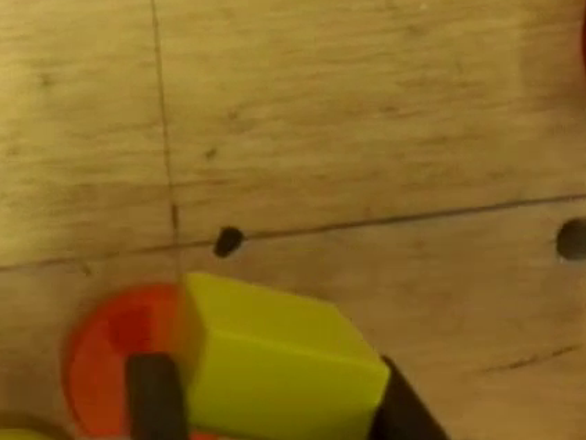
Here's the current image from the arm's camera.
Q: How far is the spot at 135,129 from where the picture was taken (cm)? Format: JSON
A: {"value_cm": 19.1}
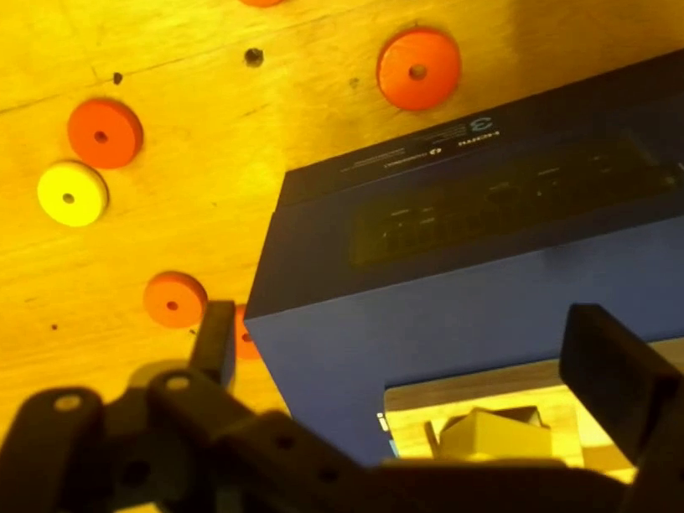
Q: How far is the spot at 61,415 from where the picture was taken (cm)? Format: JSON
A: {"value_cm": 10.0}
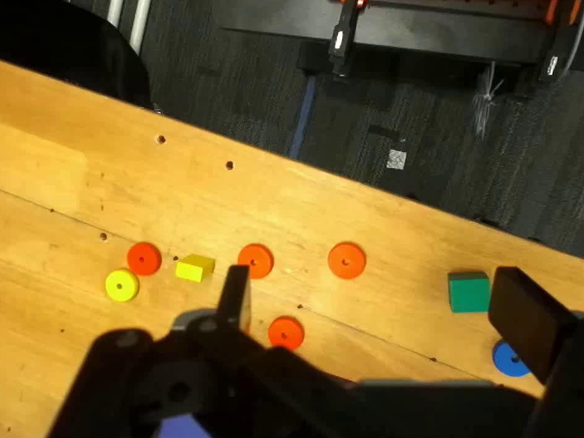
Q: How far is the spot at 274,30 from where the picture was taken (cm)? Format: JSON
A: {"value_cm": 57.7}
